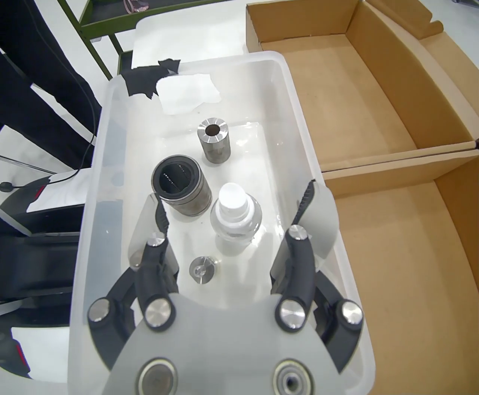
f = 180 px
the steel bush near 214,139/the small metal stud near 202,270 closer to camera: The small metal stud
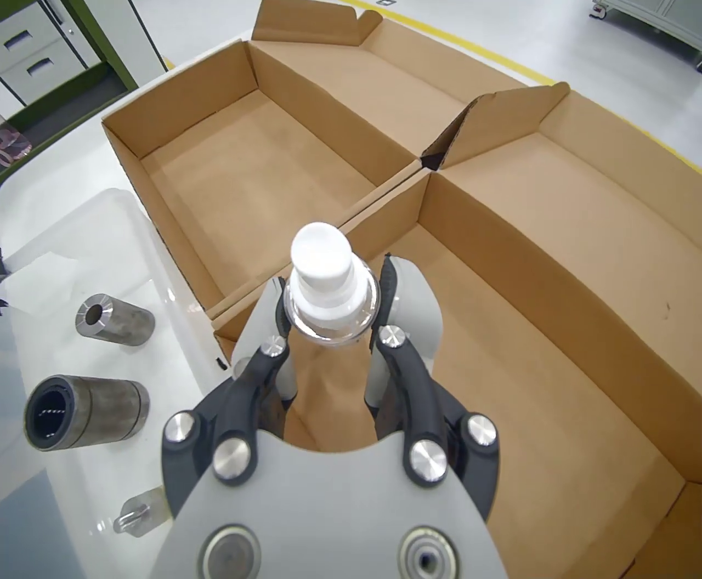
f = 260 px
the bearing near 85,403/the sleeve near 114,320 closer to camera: The bearing
